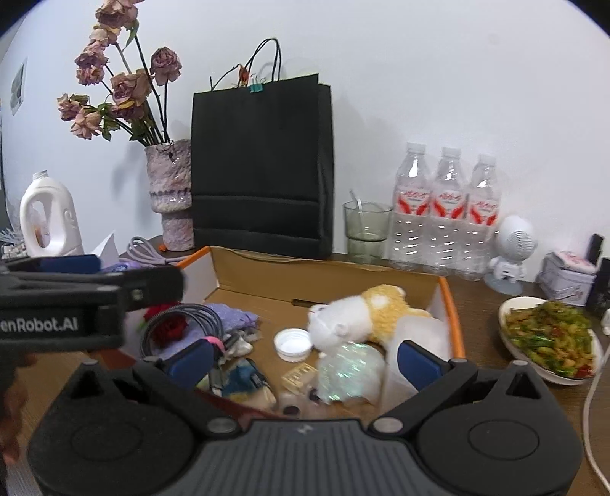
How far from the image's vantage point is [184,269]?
355mm

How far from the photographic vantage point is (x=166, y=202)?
519 millimetres

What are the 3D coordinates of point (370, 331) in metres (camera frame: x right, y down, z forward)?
(0.066, 0.060, 0.289)

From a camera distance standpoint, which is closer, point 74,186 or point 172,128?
point 172,128

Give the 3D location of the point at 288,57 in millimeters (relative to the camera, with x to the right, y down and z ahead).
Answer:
(-37, -420, 432)

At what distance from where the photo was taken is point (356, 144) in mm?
475

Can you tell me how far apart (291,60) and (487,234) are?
19.05 inches

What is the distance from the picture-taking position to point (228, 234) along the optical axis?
50.2 centimetres

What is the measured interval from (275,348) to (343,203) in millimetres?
326

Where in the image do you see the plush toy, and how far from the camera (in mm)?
[358, 317], 288 mm

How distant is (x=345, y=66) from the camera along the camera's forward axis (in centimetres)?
41.1

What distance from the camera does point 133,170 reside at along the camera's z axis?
0.68 m

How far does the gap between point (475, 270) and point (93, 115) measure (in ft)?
2.65

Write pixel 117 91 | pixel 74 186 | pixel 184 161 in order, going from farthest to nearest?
pixel 74 186, pixel 184 161, pixel 117 91

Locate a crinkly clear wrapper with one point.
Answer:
(351,376)

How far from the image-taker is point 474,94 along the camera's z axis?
1.168ft

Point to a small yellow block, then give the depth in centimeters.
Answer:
(299,378), 25.8 centimeters

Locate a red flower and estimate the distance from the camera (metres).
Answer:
[168, 324], 0.288 metres

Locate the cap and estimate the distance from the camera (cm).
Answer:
(292,343), 29.8 cm

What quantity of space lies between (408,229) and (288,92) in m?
0.30

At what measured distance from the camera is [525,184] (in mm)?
388

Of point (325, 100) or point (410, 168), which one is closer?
point (325, 100)
